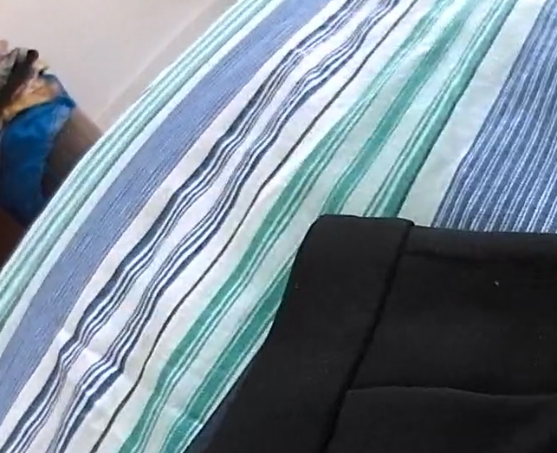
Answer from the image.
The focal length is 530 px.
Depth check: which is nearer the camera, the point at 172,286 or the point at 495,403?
The point at 495,403.
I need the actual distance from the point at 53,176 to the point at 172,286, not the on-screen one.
1097 mm.
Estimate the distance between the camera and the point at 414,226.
146 mm.
